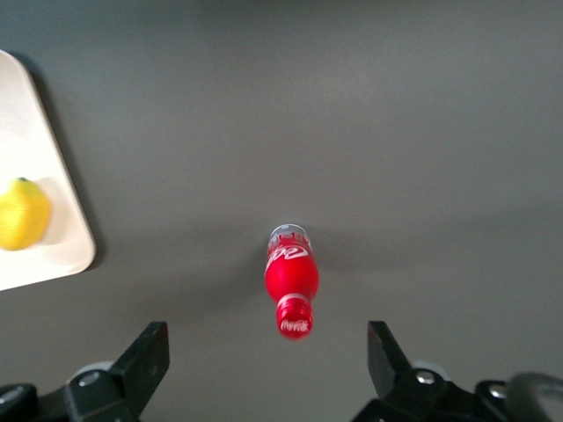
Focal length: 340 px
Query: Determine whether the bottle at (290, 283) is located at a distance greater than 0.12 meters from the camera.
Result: yes
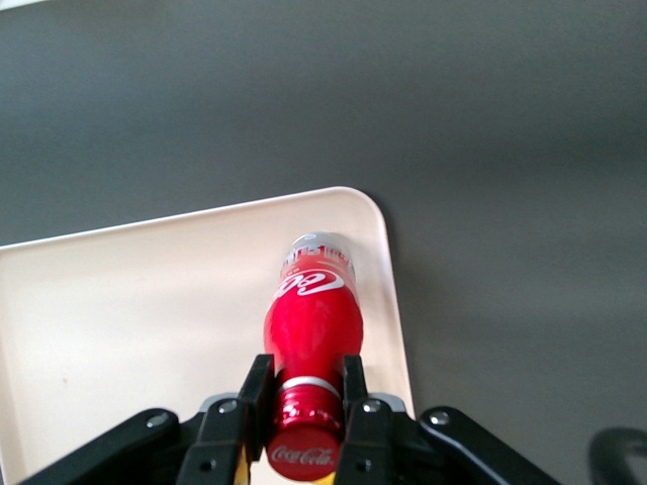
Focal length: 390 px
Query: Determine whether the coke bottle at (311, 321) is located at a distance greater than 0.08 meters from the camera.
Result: yes
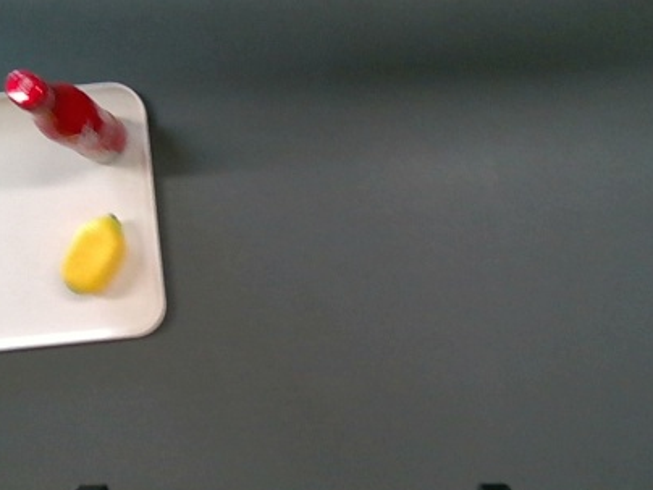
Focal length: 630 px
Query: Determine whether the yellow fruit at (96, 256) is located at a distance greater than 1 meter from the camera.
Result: no
